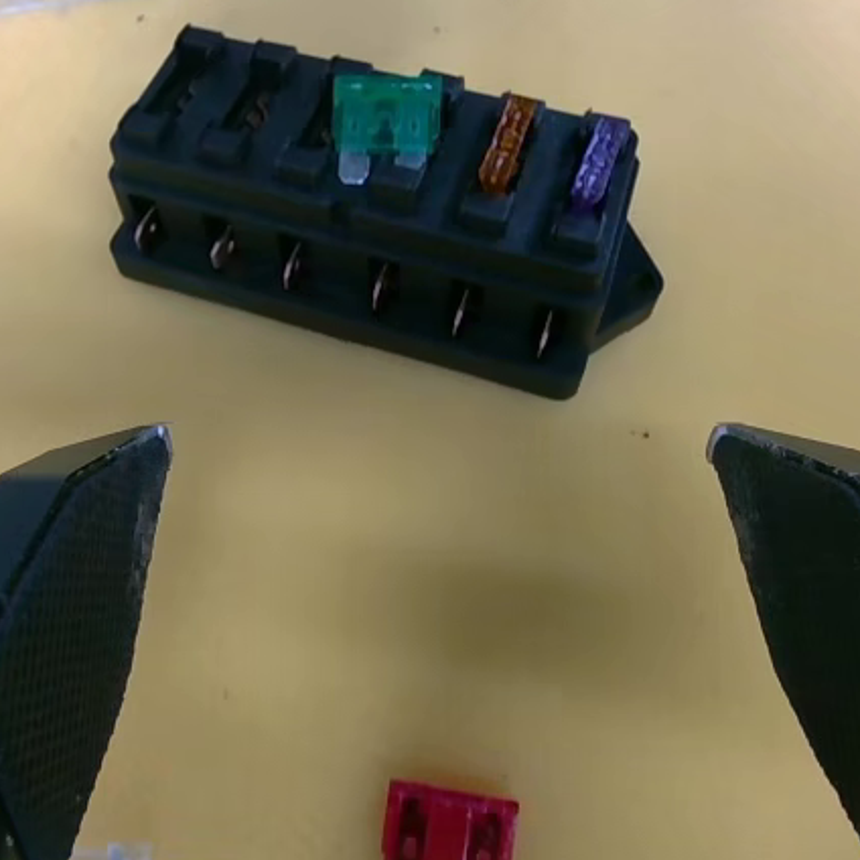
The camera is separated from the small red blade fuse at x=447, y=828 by 10.8 cm.
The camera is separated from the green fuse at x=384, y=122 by 13.2 cm.
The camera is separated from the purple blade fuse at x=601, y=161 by 12.8 cm.
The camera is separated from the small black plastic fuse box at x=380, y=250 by 13.6 cm.
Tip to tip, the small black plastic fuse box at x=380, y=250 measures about 10.2 cm.
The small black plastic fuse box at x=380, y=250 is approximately 4.8 cm in width.
